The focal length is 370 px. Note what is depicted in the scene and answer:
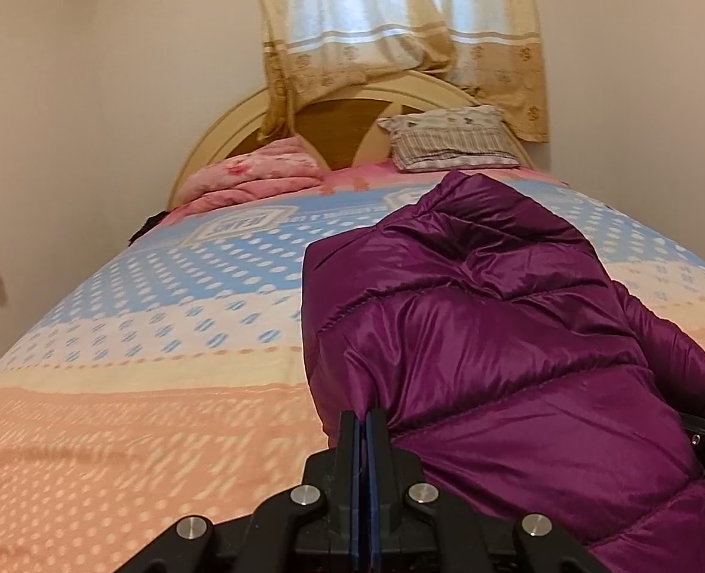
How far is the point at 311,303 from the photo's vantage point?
168mm

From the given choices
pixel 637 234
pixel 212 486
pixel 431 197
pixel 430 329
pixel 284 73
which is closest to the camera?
pixel 430 329

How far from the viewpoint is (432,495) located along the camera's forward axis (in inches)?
2.74

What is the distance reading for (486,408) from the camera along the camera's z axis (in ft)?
0.38

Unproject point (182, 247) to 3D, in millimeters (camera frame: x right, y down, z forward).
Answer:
(-452, -112, 909)

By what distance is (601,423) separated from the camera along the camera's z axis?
99 mm

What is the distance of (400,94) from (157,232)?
1.22 meters

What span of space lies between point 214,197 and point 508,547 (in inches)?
55.21

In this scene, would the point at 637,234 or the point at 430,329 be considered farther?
the point at 637,234

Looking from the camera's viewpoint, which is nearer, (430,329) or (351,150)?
(430,329)

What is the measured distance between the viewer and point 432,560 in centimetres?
5.7

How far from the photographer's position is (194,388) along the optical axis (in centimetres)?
37.0

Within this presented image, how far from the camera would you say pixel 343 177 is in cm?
147.1

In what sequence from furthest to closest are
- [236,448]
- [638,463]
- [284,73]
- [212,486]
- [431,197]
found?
[284,73], [236,448], [212,486], [431,197], [638,463]

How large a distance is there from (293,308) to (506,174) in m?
1.12

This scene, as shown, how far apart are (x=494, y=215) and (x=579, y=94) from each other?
2.03 m

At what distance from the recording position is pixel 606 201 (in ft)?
5.67

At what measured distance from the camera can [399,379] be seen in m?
0.13

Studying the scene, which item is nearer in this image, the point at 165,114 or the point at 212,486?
the point at 212,486

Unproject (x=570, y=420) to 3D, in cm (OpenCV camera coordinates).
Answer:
(7.4, 4.4, 10.3)

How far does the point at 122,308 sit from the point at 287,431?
49.2 cm

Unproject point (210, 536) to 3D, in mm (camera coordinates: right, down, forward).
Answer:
(-28, 48, 56)

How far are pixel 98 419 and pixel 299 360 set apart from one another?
0.829 ft
